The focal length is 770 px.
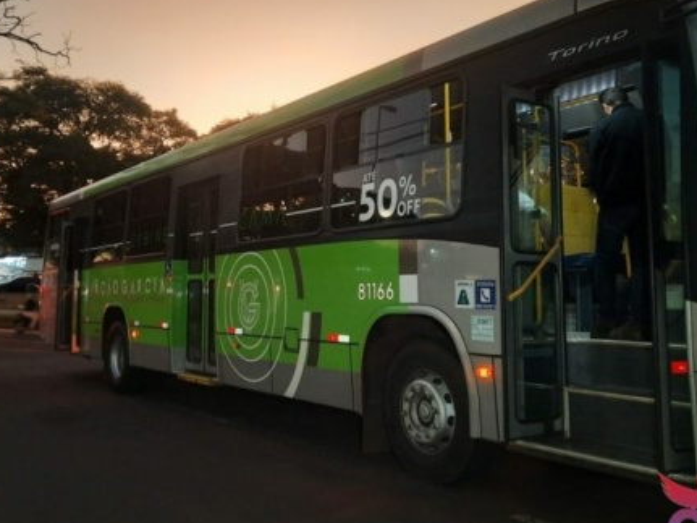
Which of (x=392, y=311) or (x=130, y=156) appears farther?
(x=130, y=156)

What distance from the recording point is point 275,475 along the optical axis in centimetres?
633

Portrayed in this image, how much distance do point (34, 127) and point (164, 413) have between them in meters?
23.5

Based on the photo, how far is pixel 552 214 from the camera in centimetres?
534

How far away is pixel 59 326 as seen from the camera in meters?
13.5

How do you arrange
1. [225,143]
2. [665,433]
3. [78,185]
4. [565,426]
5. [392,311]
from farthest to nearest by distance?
[78,185], [225,143], [392,311], [565,426], [665,433]

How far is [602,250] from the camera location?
16.7ft

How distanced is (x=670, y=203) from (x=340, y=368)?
128 inches

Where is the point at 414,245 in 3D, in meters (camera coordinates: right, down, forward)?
(0.50, -0.12, 5.87)

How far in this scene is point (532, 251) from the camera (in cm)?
523

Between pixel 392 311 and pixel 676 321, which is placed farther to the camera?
pixel 392 311

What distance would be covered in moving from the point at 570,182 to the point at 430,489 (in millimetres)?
2676

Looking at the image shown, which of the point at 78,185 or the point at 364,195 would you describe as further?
the point at 78,185

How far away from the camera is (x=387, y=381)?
6130 millimetres

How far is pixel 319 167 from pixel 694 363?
3960 mm

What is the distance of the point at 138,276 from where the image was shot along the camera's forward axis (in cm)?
1076

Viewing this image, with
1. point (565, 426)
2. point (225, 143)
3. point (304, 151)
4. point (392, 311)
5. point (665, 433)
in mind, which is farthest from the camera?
point (225, 143)

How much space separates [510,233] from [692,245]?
130 cm

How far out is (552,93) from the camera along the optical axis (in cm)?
532

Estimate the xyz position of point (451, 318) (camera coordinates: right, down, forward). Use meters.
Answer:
(0.73, 0.40, 5.46)

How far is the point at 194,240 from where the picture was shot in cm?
951

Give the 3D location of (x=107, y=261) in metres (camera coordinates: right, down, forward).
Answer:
(-3.74, 0.00, 11.78)

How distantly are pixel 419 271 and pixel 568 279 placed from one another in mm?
1103
